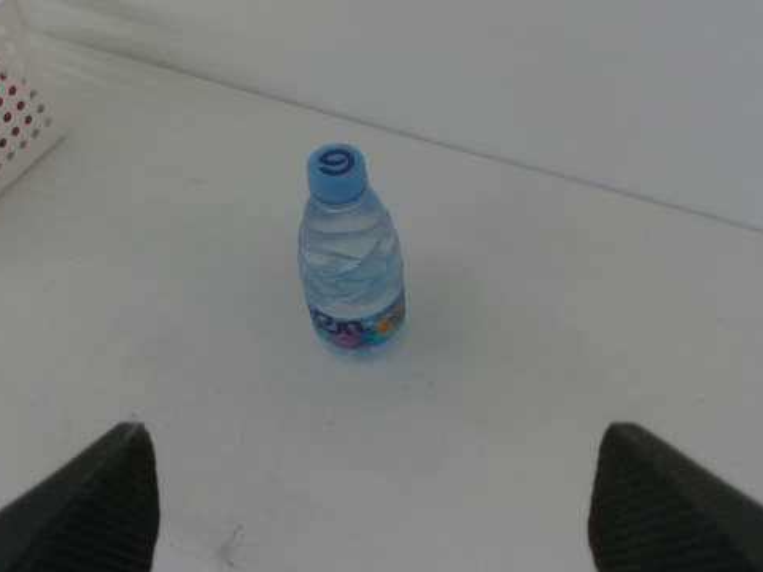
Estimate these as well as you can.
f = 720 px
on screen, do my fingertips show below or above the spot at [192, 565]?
In the picture, the fingertips are above the spot at [192, 565].
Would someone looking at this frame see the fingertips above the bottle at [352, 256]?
No.
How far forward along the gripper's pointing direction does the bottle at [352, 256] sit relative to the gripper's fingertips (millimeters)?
It's 293 mm.
